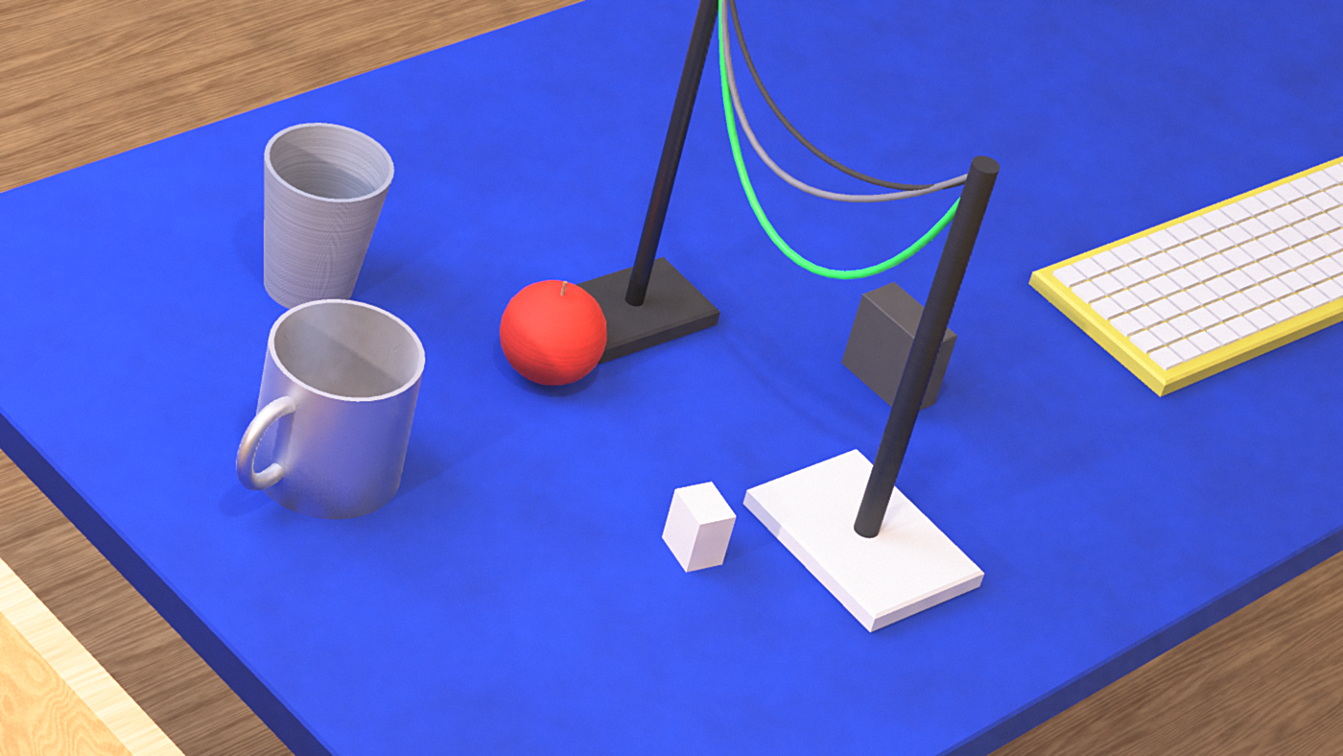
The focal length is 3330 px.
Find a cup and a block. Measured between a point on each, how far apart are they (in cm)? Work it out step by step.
Cup: pixel (320, 210), depth ~ 203.2 cm
Block: pixel (698, 527), depth ~ 196.2 cm
Gap across the image ~ 29.8 cm
Depth gap = 203.2 - 196.2 = 7.0 cm
Total distance = sqrt(gap across the image**2 + depth gap**2) = sqrt(29.8**2 + 7.0**2) = 30.6 cm
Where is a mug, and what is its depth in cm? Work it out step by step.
Pixel: (326, 432)
Opposite edges: (305, 514), (363, 303)
Size in pixels = sqrt((363 - 305)**2 + (514 - 303)**2) = 219 px
True size ~ 12.9 cm
Depth = focal length * true size / size in pixels = 3330 * 12.9 / 219 = 196.2 cm
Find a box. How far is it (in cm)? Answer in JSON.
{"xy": [890, 342], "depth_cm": 212.7}
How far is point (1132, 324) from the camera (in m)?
2.240
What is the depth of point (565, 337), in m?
2.051
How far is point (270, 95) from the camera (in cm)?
333.6
